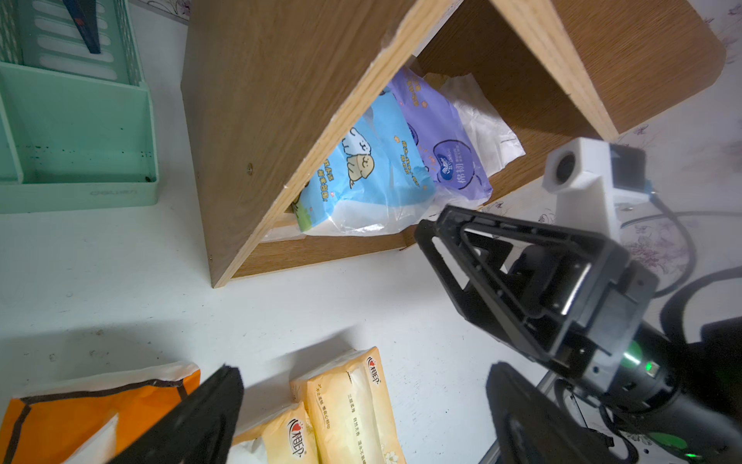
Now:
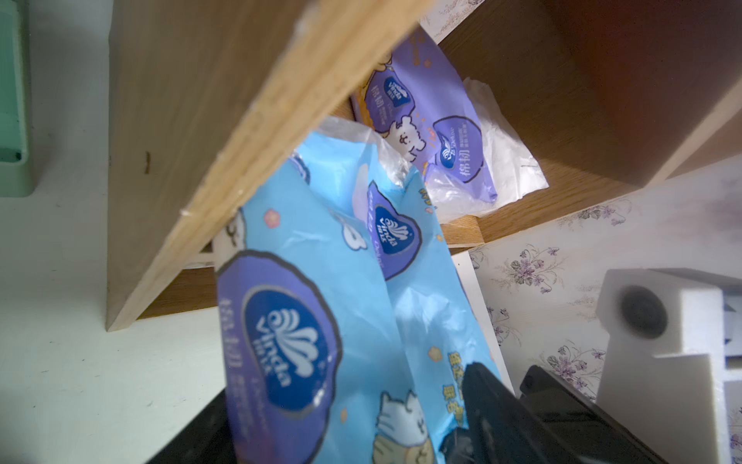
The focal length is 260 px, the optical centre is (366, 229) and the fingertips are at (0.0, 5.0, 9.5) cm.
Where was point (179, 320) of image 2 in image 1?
[255, 281]
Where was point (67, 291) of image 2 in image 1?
[186, 263]
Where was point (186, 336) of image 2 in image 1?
[261, 292]
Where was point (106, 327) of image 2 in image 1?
[212, 285]
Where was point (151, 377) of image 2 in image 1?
[243, 318]
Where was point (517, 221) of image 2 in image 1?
[508, 184]
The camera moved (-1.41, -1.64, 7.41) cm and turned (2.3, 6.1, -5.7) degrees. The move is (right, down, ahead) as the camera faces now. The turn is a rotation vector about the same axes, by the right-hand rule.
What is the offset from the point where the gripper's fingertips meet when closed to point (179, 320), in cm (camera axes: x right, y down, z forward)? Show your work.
In image 1: (255, 281)
Lens distortion: small
Without the rotation = (255, 281) rotated by (-2.3, -6.1, 5.7) degrees = (214, 282)
Parallax in y = 282 - 320 = -38 px
Pixels from centre = 282 - 229 = 53 px
Depth = (focal length * move down - pixels from centre * move ahead) / parallax = (260 * (-1.64) - 53 * 7.41) / (-38) = (-426.4 - 392.73) / (-38) = -819.13 / (-38) = 21.6 cm
Right of the camera ~ -15.6 cm
Down from the camera ~ 7.1 cm
Offset = (right, down, depth) - fingertips = (-15.6, 7.1, 21.6) - (0.0, 5.0, 9.5) = (-15.6, 2.1, 12.1) cm
If I closed now, would that point be between the fingertips? no
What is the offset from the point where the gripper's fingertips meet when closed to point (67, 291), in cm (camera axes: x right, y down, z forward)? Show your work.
In image 1: (186, 263)
Lens distortion: small
Without the rotation = (186, 263) rotated by (-2.3, -6.1, 5.7) degrees = (137, 256)
Parallax in x = 137 - 67 = 70 px
Pixels from centre = 137 - 366 = -229 px
Depth = (focal length * move right - pixels from centre * move ahead) / parallax = (260 * (-1.41) - (-229) * 7.41) / 70 = (-366.6 - (-1696.89)) / 70 = 1330.29 / 70 = 19.0 cm
Right of the camera ~ -22.0 cm
Down from the camera ~ 4.3 cm
Offset = (right, down, depth) - fingertips = (-22.0, 4.3, 19.0) - (0.0, 5.0, 9.5) = (-22.0, -0.7, 9.5) cm
If I closed now, would that point be between the fingertips? no
